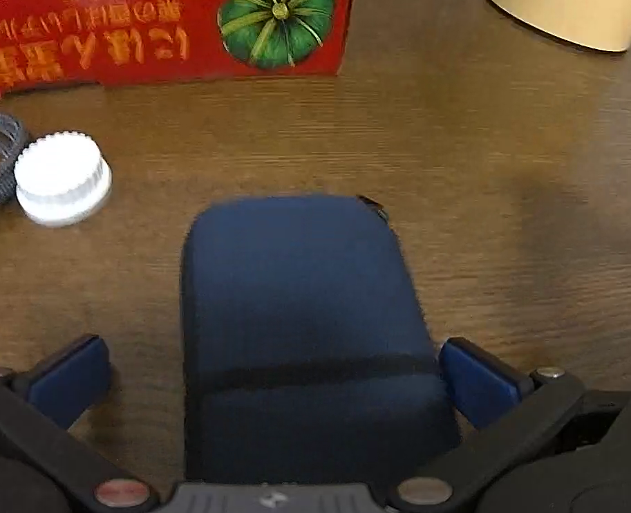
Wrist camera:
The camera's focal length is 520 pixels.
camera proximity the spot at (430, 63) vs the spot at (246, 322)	the spot at (246, 322)
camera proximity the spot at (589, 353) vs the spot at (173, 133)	the spot at (589, 353)
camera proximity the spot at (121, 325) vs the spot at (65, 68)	the spot at (121, 325)
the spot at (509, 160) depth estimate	243 mm
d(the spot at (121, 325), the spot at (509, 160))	194 mm
